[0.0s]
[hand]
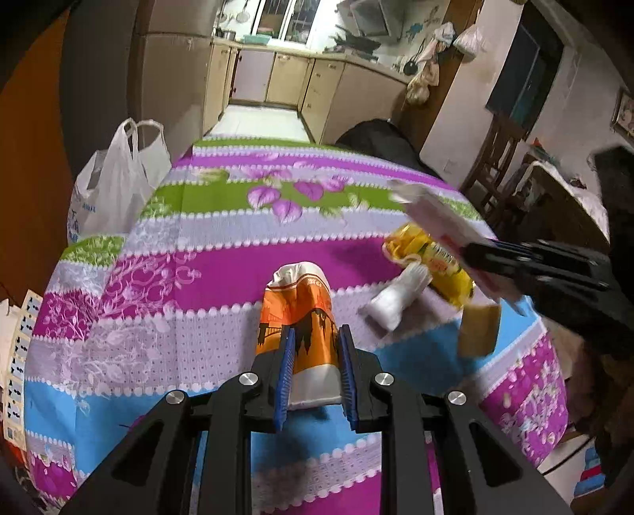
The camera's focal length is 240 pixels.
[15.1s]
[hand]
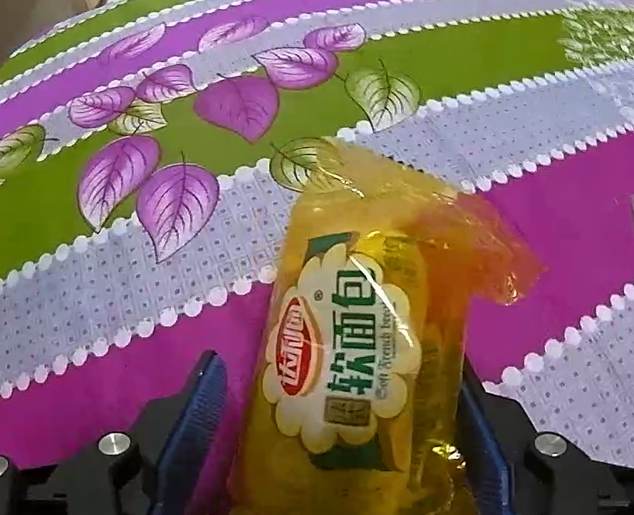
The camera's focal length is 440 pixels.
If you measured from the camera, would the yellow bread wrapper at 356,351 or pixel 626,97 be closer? yellow bread wrapper at 356,351
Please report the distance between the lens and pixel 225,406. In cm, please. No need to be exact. 12
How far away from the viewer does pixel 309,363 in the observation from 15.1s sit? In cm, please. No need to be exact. 9
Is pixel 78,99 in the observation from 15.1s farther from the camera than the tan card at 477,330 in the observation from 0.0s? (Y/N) Y
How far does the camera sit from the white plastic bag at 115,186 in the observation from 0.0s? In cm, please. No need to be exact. 34
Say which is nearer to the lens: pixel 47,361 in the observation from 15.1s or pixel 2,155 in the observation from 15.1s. pixel 47,361 in the observation from 15.1s
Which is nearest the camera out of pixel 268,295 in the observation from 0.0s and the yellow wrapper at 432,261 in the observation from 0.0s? pixel 268,295 in the observation from 0.0s
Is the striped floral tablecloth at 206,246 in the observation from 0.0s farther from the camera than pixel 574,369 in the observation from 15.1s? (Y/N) Y
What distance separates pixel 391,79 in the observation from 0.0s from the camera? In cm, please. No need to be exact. 117
